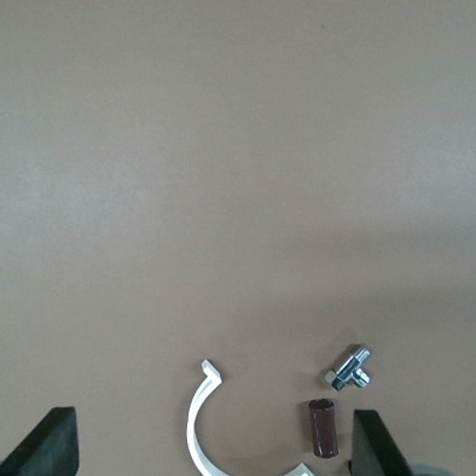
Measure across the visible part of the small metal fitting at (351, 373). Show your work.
Physical size ≈ 5.8 cm
Edge pixels: (337, 389), (370, 353)
Size in the image = √((370 − 337)² + (389 − 353)²) = 49 px
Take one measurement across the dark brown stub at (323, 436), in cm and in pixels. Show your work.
Physical size ≈ 6.6 cm
Edge pixels: (320, 399), (325, 456)
Size in the image = √((325 − 320)² + (456 − 399)²) = 57 px
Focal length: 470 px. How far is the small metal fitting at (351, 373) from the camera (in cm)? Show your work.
Depth = focal length × physical size / size in the image = 470 × 5.8 / 49 = 55.6 cm
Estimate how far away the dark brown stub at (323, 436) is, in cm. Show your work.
Depth = focal length × physical size / size in the image = 470 × 6.6 / 57 = 54.4 cm
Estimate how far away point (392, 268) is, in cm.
55.3
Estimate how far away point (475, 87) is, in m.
0.54
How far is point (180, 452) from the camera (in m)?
0.56
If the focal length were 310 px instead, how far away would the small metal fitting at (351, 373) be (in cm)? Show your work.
Depth = focal length × physical size / size in the image = 310 × 5.8 / 49 = 36.7 cm
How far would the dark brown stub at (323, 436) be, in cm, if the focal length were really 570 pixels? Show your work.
Depth = focal length × physical size / size in the image = 570 × 6.6 / 57 = 66.0 cm
